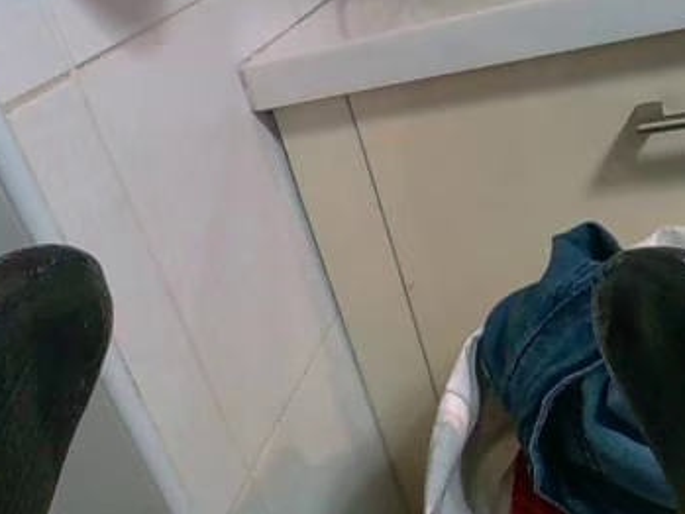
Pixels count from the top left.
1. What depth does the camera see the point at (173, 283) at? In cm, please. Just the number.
45.0
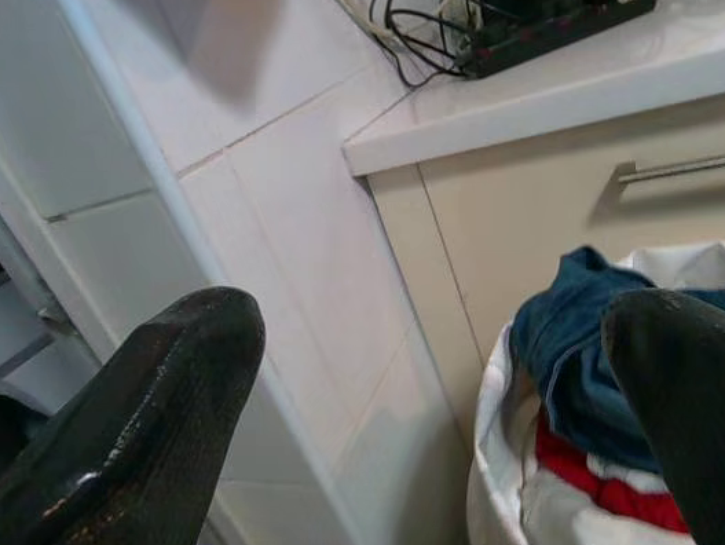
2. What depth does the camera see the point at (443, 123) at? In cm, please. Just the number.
50.9
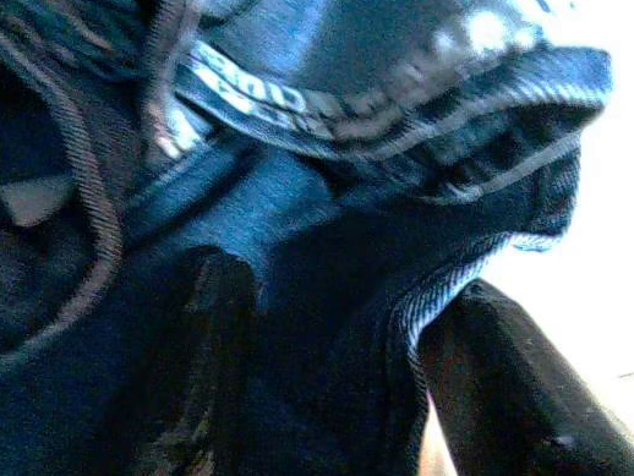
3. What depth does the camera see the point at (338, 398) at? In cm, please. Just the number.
8.8
